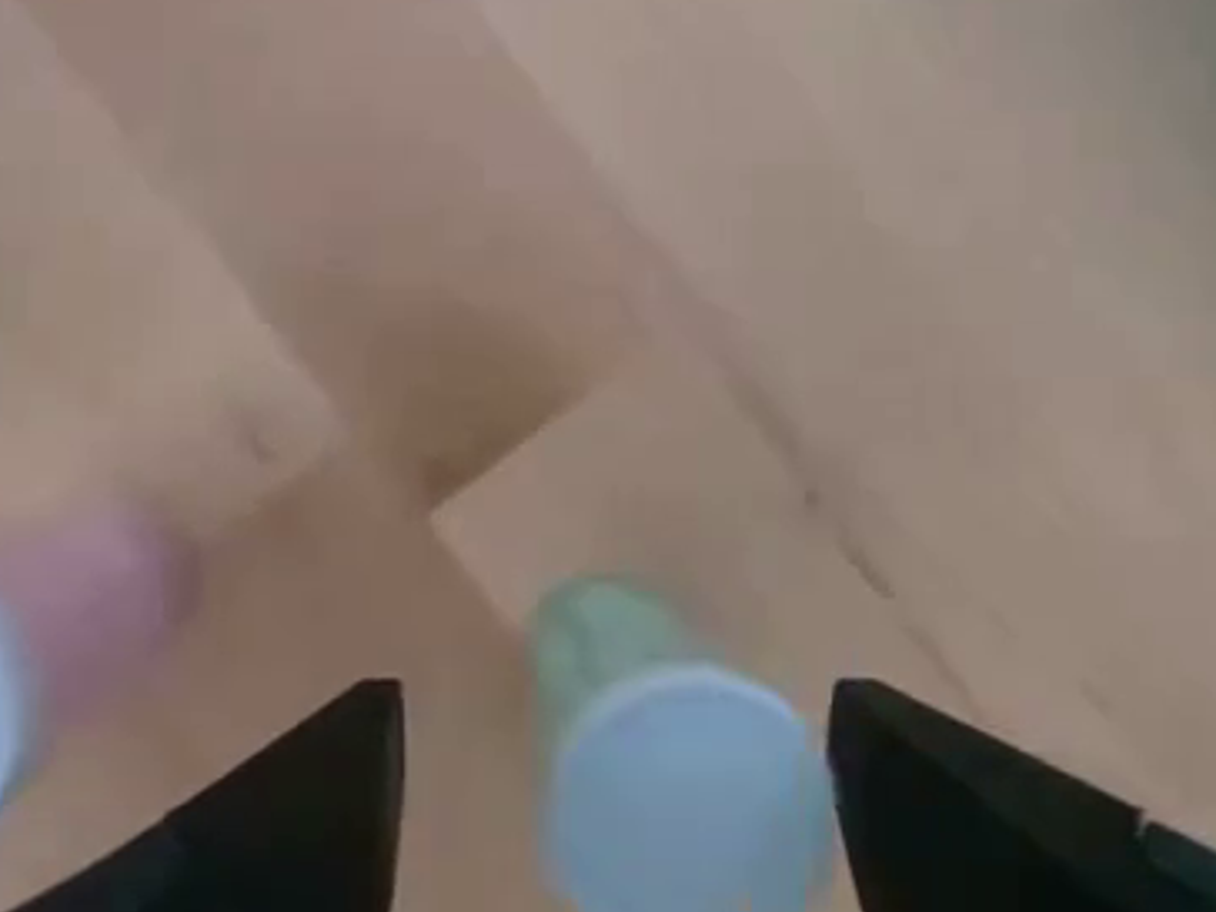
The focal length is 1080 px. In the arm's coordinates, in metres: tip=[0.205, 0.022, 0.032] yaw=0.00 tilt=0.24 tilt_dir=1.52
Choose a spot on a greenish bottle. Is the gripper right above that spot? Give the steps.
Greenish bottle: at (679, 816)
Going straight down, the gripper lands at: (641, 737)
Gap right in the picture ≈ 0.001 m
Gap up in the picture ≈ -0.001 m
Picture right, in the arm's axes = (cos(yaw), sin(yaw)) = (cos(0.00), sin(0.00)) = (1.000, 0.000)
Picture up, in the arm's axes = (-sin(yaw), cos(yaw)) = (0.000, 1.000)
Move = gap right × picture right + gap up × picture up = 0.001 × (1.000, 0.000) + (-0.001) × (0.000, 1.000) = (0.001, -0.001) m
Goal = tip + move = (0.205, 0.022) + (0.001, -0.001) = (0.206, 0.021) m
Length of the move = √(0.001² + (-0.001)²) = 0.001 m
Lined up (within 0.02 m)? 0.001 < 0.02, so yes
